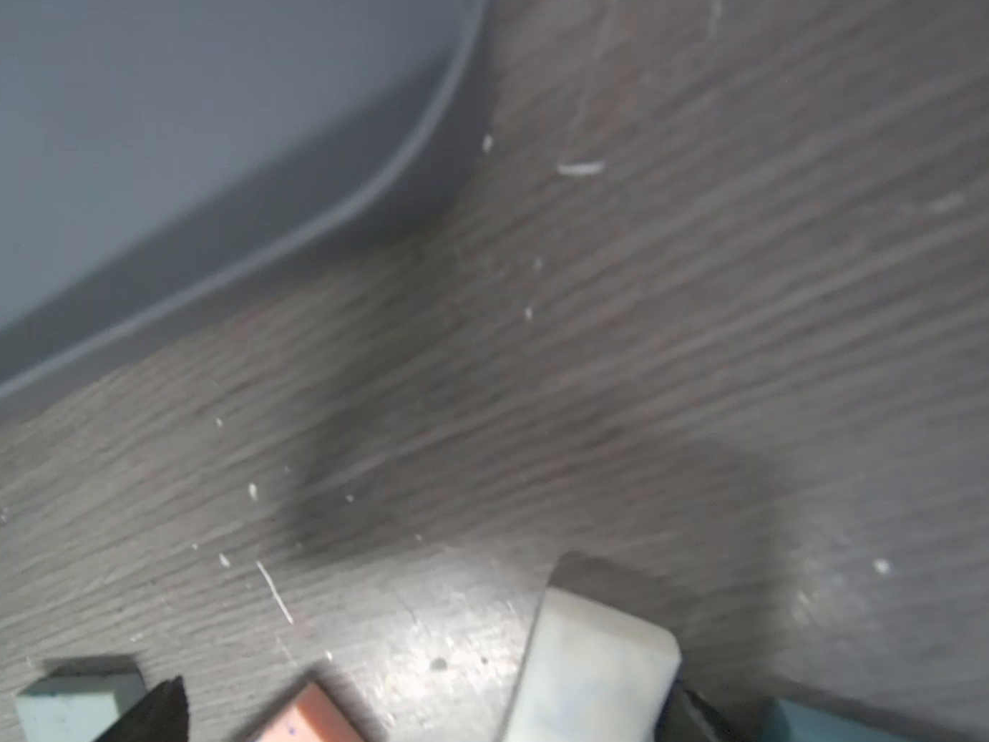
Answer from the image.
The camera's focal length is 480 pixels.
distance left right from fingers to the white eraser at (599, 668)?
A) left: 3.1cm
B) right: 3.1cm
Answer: B
